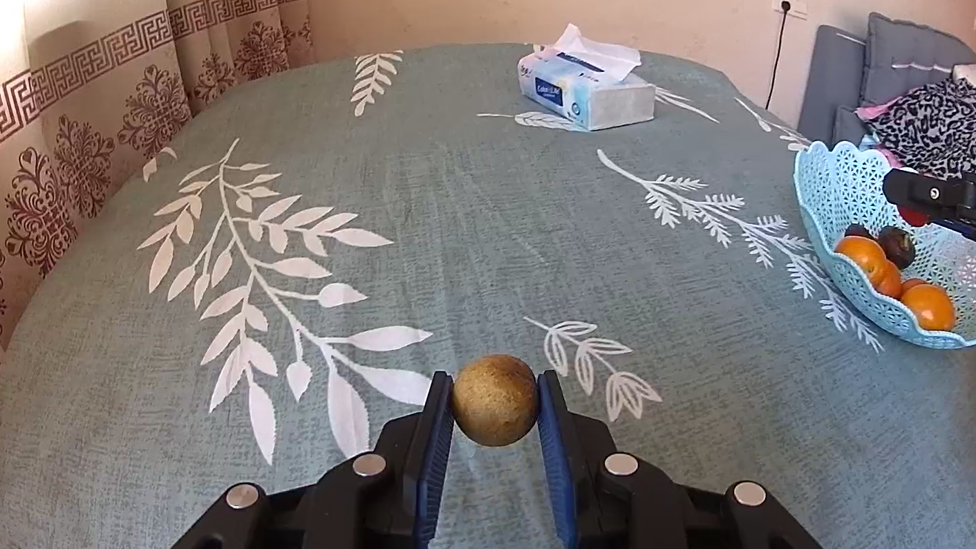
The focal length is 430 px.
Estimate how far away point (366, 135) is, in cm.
37.1
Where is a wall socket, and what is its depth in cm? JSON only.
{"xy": [800, 4], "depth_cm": 98.6}
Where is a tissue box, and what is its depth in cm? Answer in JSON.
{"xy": [562, 82], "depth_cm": 37.9}
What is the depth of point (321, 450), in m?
0.158
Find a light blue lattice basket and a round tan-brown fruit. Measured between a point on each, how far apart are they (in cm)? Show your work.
Light blue lattice basket: pixel (838, 185), depth: about 27.2 cm
Round tan-brown fruit: pixel (493, 388), depth: about 10.7 cm
Difference in the image plane: about 31.6 cm
Depth difference = 27.2 - 10.7 = 16.5 cm
Distance = sqrt(difference in the image plane^2 + depth difference^2) = sqrt(31.6^2 + 16.5^2) = 35.6 cm
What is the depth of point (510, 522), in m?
0.138
